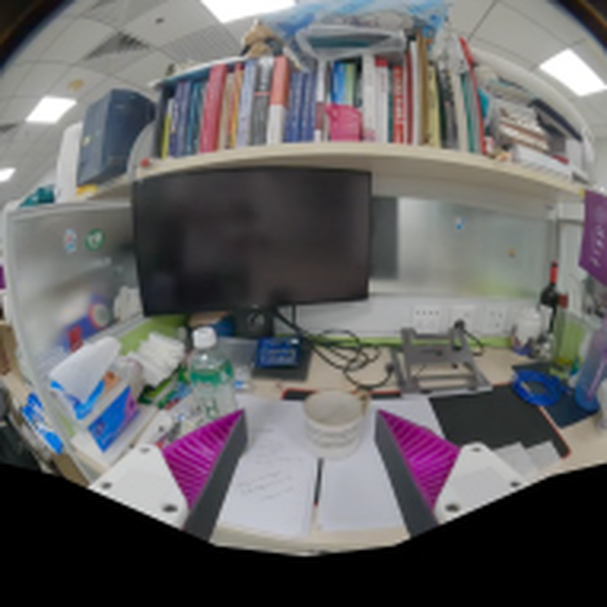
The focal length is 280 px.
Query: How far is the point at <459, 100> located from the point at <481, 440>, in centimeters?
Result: around 65.7 cm
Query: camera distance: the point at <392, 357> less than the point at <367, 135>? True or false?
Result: false
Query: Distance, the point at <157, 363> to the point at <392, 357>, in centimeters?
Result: around 57.1 cm
